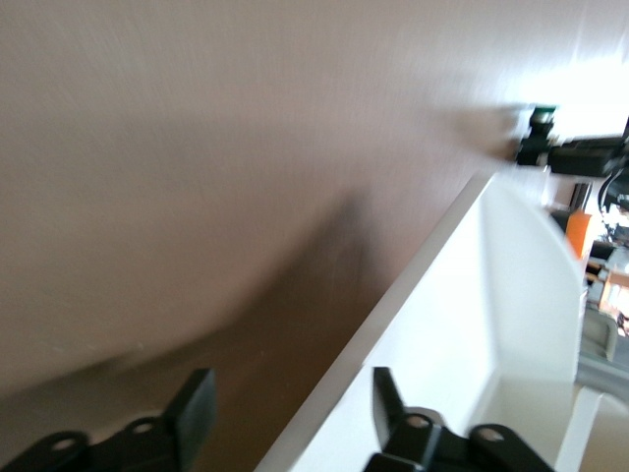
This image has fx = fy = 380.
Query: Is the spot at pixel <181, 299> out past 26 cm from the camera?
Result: Nope
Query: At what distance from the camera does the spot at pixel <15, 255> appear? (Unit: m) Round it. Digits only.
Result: 0.13
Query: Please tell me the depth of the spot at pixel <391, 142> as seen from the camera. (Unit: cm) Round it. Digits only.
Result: 28
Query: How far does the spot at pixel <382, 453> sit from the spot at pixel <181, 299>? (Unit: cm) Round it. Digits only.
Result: 13
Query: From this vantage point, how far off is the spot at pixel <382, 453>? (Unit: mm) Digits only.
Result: 91
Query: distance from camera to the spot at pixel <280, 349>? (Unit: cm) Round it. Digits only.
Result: 25
